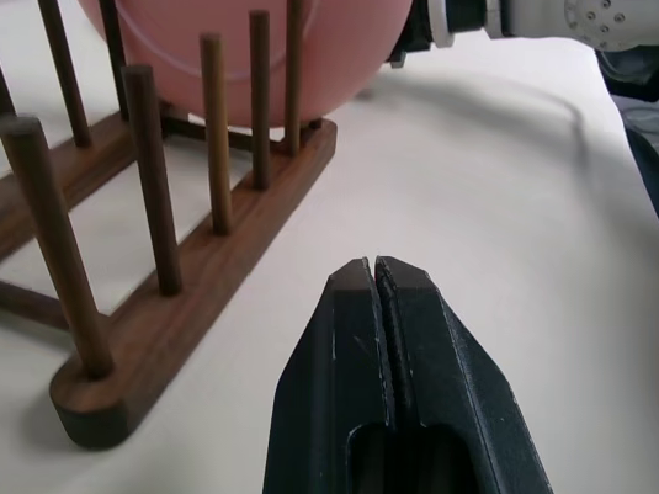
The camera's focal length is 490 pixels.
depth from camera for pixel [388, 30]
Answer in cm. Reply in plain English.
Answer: Estimated at 23 cm.
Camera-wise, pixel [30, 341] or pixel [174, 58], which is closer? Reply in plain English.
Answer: Pixel [30, 341] sits closer.
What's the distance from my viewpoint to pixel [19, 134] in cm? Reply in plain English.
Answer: Somewhere near 10 cm.
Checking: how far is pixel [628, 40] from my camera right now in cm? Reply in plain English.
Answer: It's about 31 cm away.
